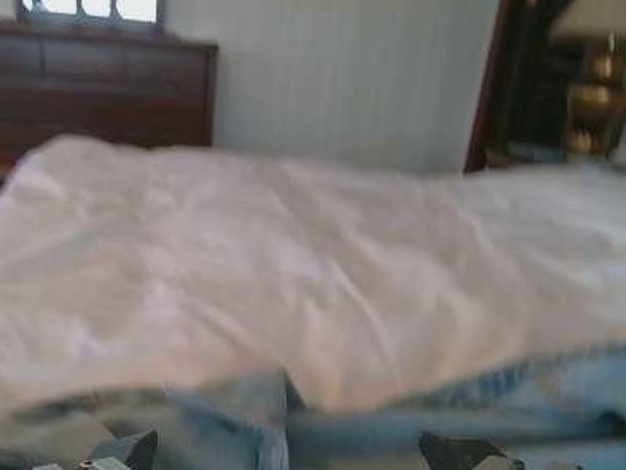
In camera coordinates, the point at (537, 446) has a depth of 40.6 centimeters.
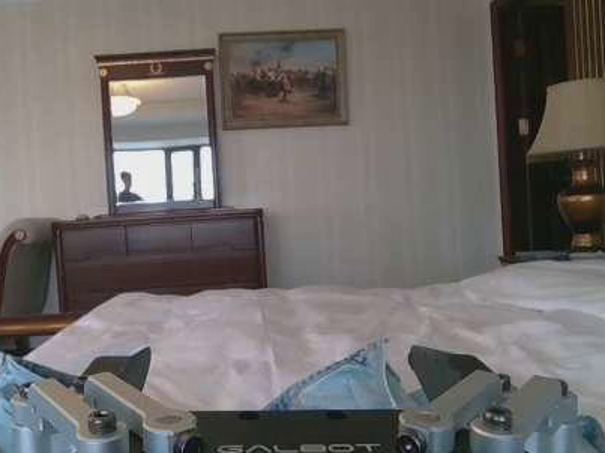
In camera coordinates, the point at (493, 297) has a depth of 154.8 centimeters.
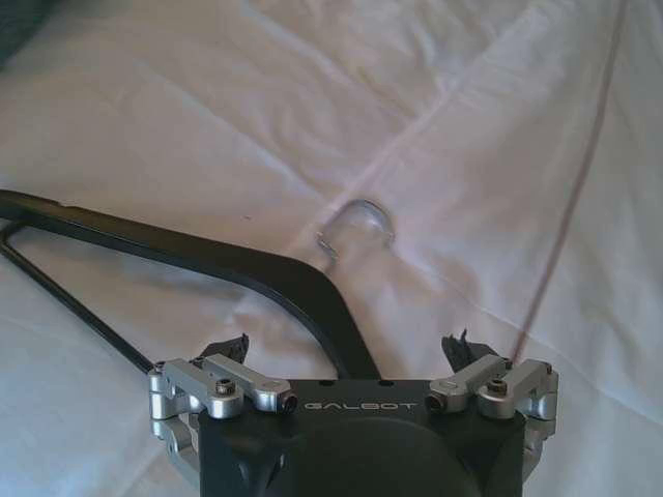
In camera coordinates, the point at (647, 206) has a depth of 47.8 centimeters.
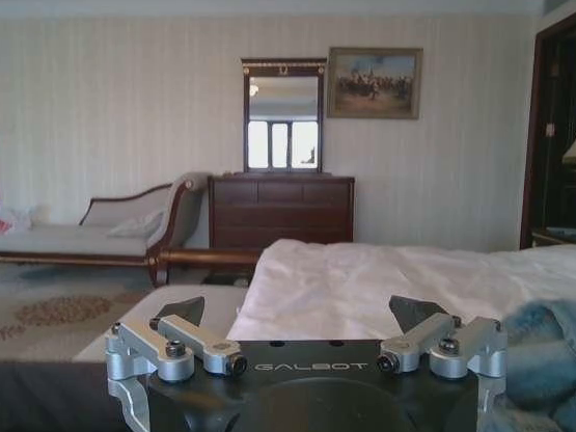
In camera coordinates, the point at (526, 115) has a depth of 363.3 centimeters.
